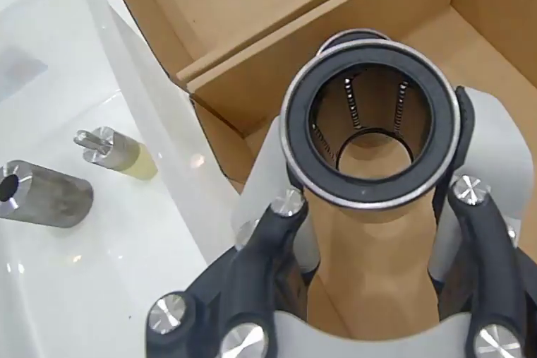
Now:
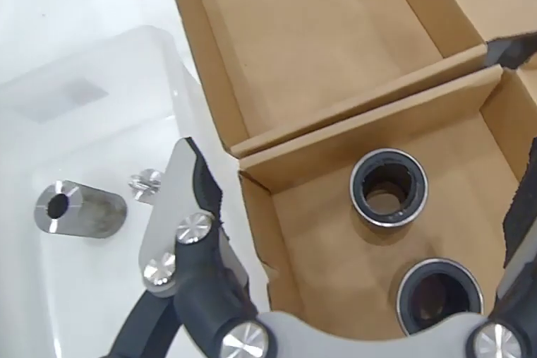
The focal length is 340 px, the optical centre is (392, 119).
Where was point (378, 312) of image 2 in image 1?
[385, 229]
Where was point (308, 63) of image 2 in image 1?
[260, 5]
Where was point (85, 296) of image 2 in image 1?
[61, 292]
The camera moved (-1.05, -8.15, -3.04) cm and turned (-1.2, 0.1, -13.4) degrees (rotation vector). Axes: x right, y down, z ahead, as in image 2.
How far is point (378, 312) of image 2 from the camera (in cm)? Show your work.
Match in image 1: (385, 229)
Lens distortion: small
With the camera's turn undone = (385, 229) rotated by (1.2, -0.1, 13.4) degrees = (360, 217)
Parallax in y = 217 - 312 = -95 px
Pixels from centre = 217 - 119 = 98 px
Depth = (focal length * move down - pixels from centre * move ahead) / parallax = (340 * (-8.15) - 98 * (-3.04)) / (-95) = (-2771 - (-297.92)) / (-95) = -2473.08 / (-95) = 26.0 cm
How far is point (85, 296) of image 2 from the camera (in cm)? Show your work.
Match in image 1: (61, 292)
Lens distortion: too large to triangulate
Depth ≈ 25.2 cm
